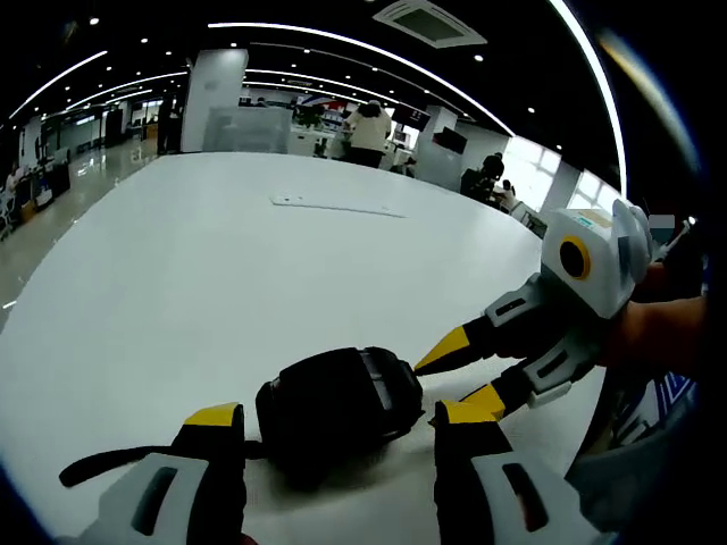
Tell which is farther away: pixel (540,174) or the tape measure at (339,412).
1: pixel (540,174) 2: the tape measure at (339,412)
Answer:
1
From where the camera stands, is pixel (344,144) or pixel (297,186) closer?
1: pixel (297,186) 2: pixel (344,144)
Answer:
1
Camera distance of pixel (333,81)?
1: 4.43 meters 2: 8.06 meters
Answer:
1
What's the depth to pixel (314,132)?
1: 3.01 meters 2: 4.45 meters
Answer:
1
What's the camera-distance offset of pixel (369,107) beyond pixel (453,196)?
1: 1.21 meters 2: 0.76 meters
Answer:
1
Taking depth into account, what's the distance between pixel (314,132) and the tape measure at (339,412)?
1: 6.67 meters 2: 3.78 meters
Answer:
2
Distance between pixel (369,107) and pixel (333,81) please
1: 3.89 meters 2: 7.30 meters
Answer:
1
